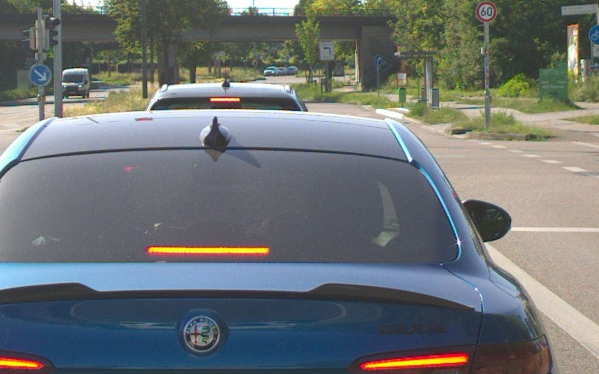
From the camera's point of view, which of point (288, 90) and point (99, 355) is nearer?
point (99, 355)

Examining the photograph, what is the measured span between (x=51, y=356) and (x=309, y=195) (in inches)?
37.5

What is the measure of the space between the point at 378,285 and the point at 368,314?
283 mm

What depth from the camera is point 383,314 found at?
15.3 feet

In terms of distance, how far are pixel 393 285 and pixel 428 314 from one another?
8.8 inches

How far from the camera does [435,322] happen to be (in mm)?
4609

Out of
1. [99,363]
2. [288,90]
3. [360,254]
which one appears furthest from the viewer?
[288,90]

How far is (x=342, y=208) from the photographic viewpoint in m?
5.06

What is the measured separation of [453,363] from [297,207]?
0.60 m

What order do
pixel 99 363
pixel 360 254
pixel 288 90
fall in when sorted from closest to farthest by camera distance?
pixel 99 363 → pixel 360 254 → pixel 288 90

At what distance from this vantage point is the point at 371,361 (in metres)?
4.59

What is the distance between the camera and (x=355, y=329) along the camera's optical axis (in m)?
4.58

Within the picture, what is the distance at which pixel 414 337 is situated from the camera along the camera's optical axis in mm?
4647

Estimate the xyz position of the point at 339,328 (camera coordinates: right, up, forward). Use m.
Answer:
(0.09, -0.31, 4.57)

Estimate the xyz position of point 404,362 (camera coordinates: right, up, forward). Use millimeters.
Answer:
(232, -386, 4620)

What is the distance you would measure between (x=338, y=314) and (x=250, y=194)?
25.2 inches

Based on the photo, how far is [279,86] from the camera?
1635 centimetres

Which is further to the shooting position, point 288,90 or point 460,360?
point 288,90

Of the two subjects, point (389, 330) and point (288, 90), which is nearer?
point (389, 330)

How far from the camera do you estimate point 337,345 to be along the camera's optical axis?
15.2 feet

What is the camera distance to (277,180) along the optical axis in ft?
17.2

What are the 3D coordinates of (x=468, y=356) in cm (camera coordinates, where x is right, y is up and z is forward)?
(38, -38, 465)

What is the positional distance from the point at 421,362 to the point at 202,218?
59 cm
